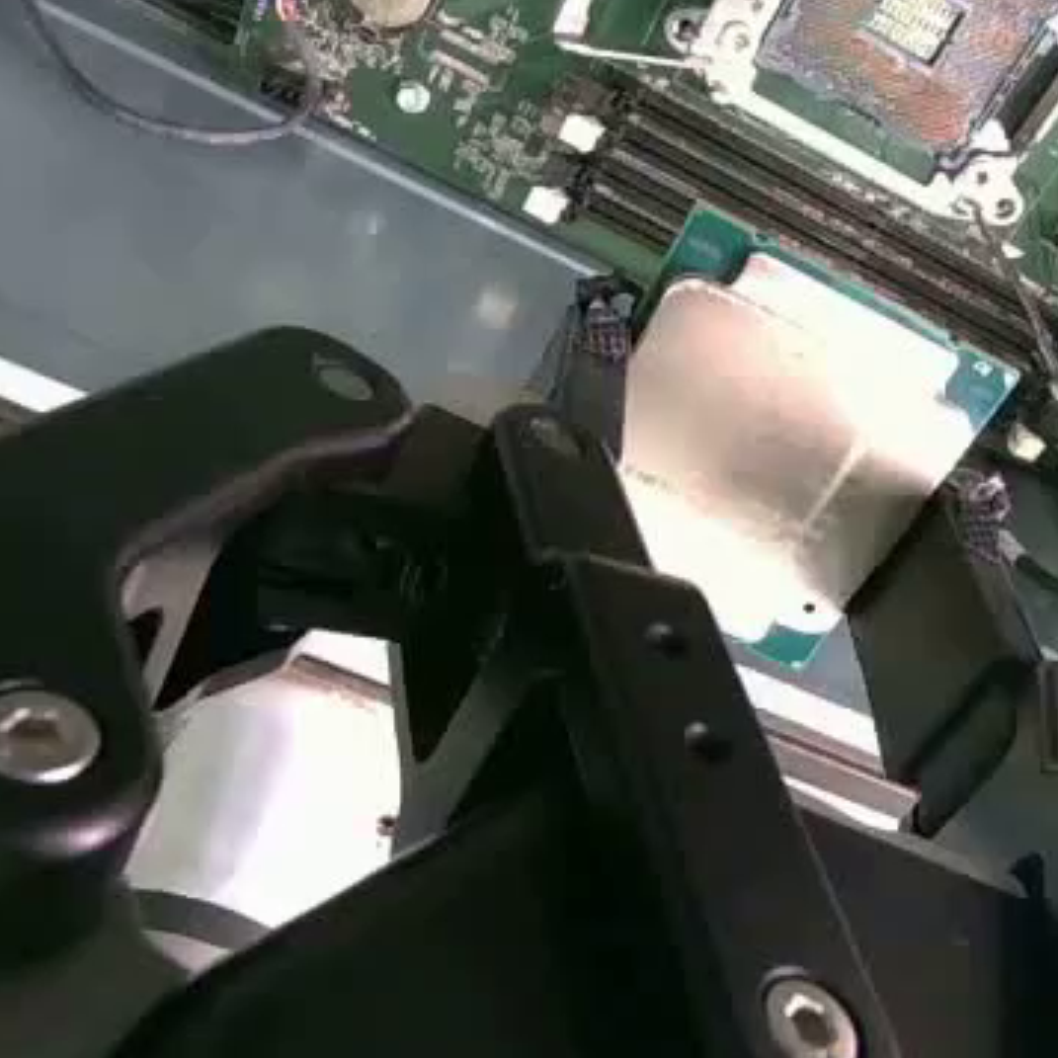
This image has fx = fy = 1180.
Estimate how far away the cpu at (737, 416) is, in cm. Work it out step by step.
True span ≈ 4.3 cm
Endpoints: (636, 350), (907, 526)
Span in the image = √((907 − 636)² + (526 − 350)²) = 323 px
Distance from the camera = focal length × true span / span in the image = 1180 × 4.3 / 323 = 15.7 cm
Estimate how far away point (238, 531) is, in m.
0.102
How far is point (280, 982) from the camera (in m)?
0.062
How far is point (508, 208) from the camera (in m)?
0.309
